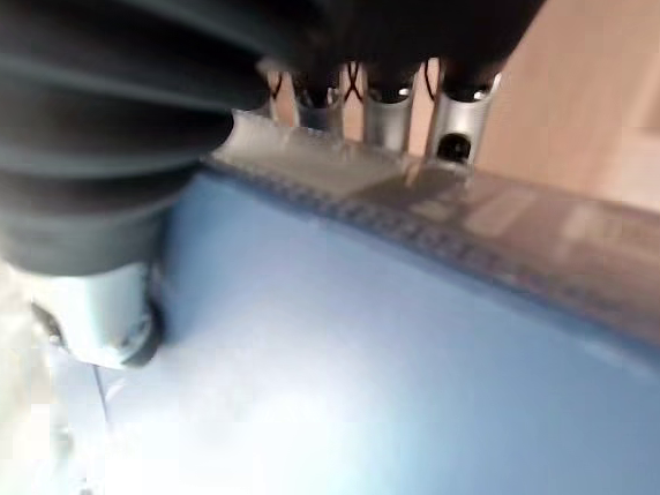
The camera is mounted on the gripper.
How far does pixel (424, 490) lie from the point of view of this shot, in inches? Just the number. 2.4
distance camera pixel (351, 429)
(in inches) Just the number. 2.6
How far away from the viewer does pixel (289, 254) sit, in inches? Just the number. 2.6
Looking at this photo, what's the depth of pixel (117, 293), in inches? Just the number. 3.2
